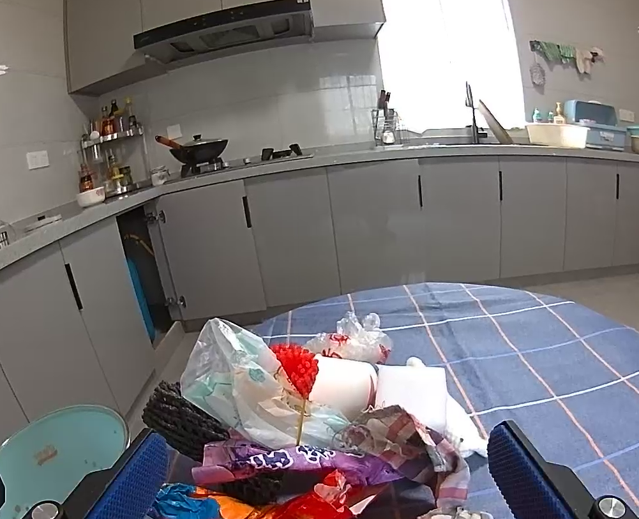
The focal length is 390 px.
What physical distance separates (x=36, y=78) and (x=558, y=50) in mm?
3136

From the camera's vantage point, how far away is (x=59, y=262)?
3.210 ft

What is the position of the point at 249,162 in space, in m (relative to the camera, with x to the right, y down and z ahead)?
(-0.346, -0.490, 1.914)

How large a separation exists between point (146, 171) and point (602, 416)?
2.506m

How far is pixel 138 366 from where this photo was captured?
1.379m

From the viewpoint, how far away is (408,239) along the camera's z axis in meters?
1.888

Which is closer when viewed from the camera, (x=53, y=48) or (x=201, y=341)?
(x=201, y=341)

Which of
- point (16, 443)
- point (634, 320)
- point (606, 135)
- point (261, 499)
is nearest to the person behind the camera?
point (261, 499)

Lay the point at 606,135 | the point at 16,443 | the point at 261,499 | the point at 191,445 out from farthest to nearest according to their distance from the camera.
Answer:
the point at 606,135 > the point at 16,443 > the point at 191,445 > the point at 261,499

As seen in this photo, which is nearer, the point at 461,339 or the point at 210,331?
the point at 210,331

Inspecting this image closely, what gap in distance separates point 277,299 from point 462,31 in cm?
202.4

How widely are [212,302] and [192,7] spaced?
1604 millimetres

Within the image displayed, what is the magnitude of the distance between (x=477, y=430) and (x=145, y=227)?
188.0cm

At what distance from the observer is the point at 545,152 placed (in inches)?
69.10

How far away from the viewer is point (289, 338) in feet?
1.640

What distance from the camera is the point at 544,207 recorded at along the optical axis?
184.1cm

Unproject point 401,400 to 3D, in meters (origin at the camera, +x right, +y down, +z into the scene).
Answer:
(0.060, 0.101, 0.269)

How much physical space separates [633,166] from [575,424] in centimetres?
234.5

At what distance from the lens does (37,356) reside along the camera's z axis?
0.815 meters

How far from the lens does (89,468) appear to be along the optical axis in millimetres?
434

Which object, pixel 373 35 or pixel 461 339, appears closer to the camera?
pixel 461 339

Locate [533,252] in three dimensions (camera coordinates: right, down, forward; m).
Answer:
(1.153, -0.071, 1.914)

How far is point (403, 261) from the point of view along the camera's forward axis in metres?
1.918
